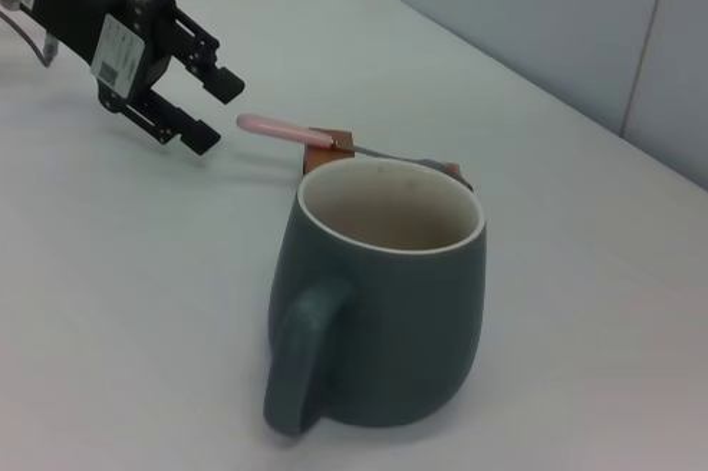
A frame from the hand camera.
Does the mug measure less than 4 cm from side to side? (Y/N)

N

